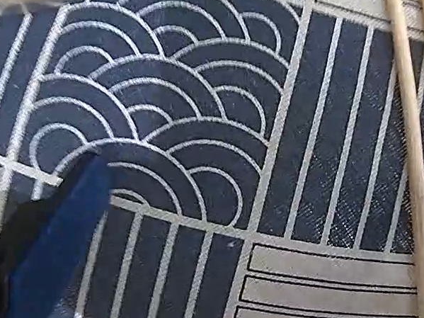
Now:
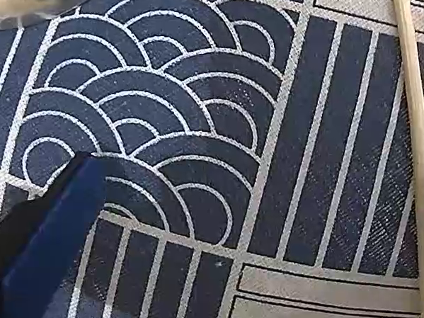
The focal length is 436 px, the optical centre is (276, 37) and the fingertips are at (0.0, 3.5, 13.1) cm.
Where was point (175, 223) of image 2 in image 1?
[187, 206]
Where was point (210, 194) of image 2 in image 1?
[221, 177]
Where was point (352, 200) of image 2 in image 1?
[353, 180]
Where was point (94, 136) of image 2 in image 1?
[106, 122]
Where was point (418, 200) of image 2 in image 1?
[411, 181]
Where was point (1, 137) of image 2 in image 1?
[8, 123]
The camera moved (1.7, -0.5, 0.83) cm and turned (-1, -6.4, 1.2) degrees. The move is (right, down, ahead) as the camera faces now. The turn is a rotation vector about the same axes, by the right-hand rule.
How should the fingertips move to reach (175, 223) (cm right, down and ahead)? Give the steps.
Match in image 1: (187, 206)
Lens distortion: large, but it mostly cancels out here
Corrected for the turn = (187, 206) rotated by (1, 6.4, -1.2) degrees = (241, 196)
Shift in x = 241 - 175 = 66 px
Pixels from centre = 241 - 276 = -35 px
Depth = (focal length × move right - pixels from centre × move ahead) / shift = (436 × 1.7 - (-35) × 0.83) / 66 = (741.2 - (-29.05)) / 66 = 770.25 / 66 = 11.7 cm
Right of the camera ≈ -3.0 cm
Down from the camera ≈ 5.4 cm
Offset = (right, down, depth) - fingertips = (-3.0, 5.4, 11.7) - (0.0, 3.5, 13.1) = (-3.0, 1.9, -1.4) cm
Would the fingertips close on that exact spot? maybe
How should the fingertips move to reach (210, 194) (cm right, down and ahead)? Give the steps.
Match in image 1: (221, 177)
Lens distortion: large, but it mostly cancels out here
Corrected for the turn = (221, 177) rotated by (1, 6.4, -1.2) degrees = (273, 168)
Shift in x = 273 - 210 = 63 px
Pixels from centre = 273 - 276 = -3 px
Depth = (focal length × move right - pixels from centre × move ahead) / shift = (436 × 1.7 - (-3) × 0.83) / 63 = (741.2 - (-2.49)) / 63 = 743.69 / 63 = 11.8 cm
Right of the camera ≈ -1.9 cm
Down from the camera ≈ 4.5 cm
Offset = (right, down, depth) - fingertips = (-1.9, 4.5, 11.8) - (0.0, 3.5, 13.1) = (-1.9, 1.0, -1.3) cm
Would the fingertips close on that exact spot? yes
